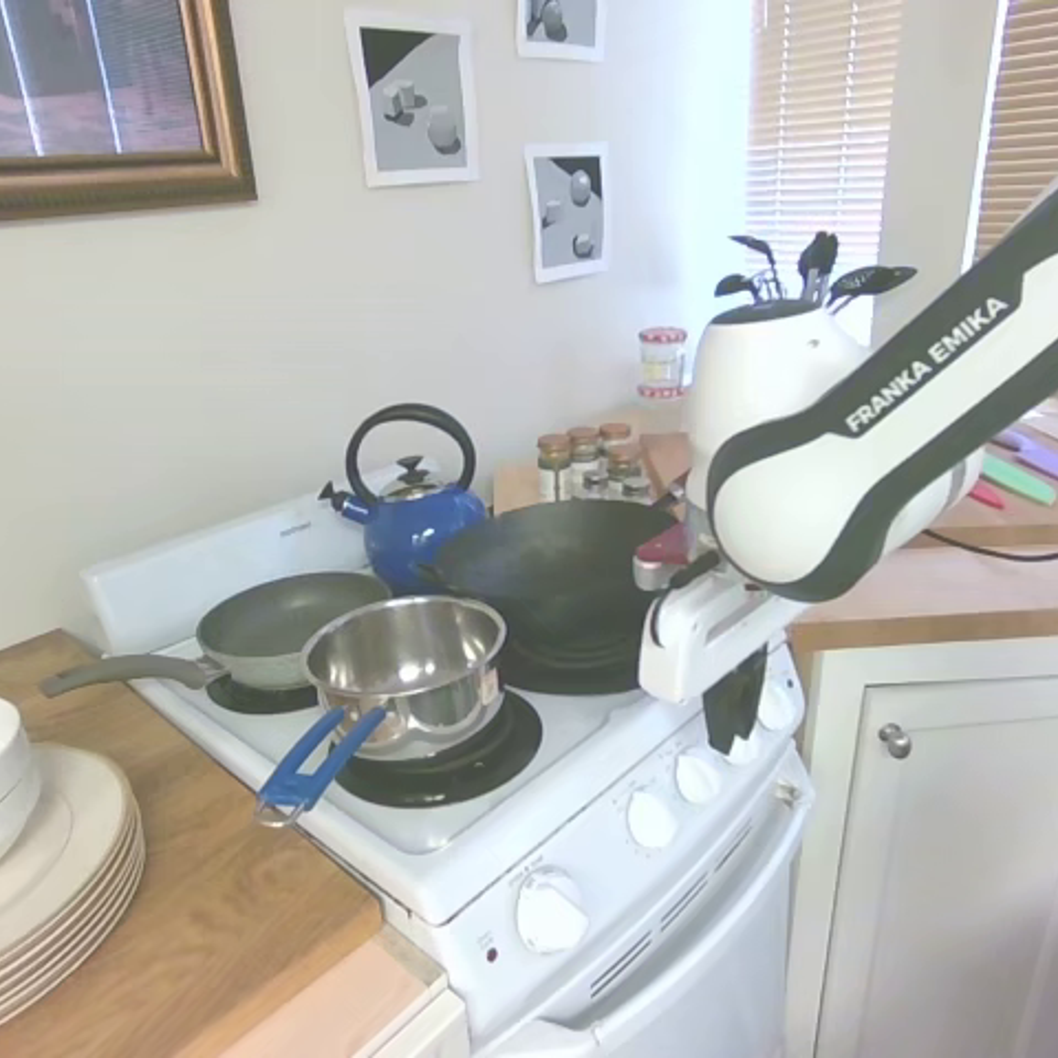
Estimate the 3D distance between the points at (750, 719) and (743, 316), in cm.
32.9
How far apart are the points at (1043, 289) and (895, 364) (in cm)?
6.1
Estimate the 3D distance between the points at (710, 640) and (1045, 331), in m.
0.301
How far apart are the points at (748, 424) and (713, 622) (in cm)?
14.0
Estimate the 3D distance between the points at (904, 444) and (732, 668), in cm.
28.9
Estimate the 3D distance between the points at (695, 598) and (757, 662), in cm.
12.8
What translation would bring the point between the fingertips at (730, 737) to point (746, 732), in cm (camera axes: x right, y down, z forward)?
1.2, -0.4, -0.3
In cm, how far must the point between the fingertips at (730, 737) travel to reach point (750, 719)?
2.3
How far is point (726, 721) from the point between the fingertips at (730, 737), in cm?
4.1
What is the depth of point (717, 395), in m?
0.542
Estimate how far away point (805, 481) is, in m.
0.424
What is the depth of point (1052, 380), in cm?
34.9
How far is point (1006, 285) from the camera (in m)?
0.348
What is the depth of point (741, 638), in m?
0.622
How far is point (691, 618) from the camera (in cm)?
56.7
